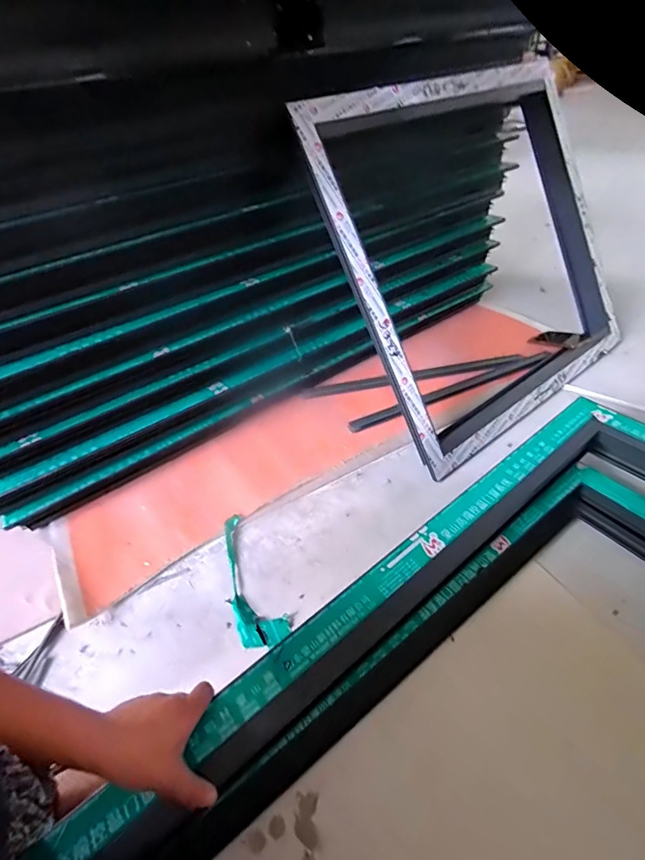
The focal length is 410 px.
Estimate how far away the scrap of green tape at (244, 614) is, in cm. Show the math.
Edge pixels: (224, 525), (280, 643)
Real size: about 22.1 cm
Size in the image = sqrt((280 - 224)^2 + (643 - 525)^2) = 131 px
Depth = focal length * real size / size in the image = 410 * 22.1 / 131 = 69.2 cm
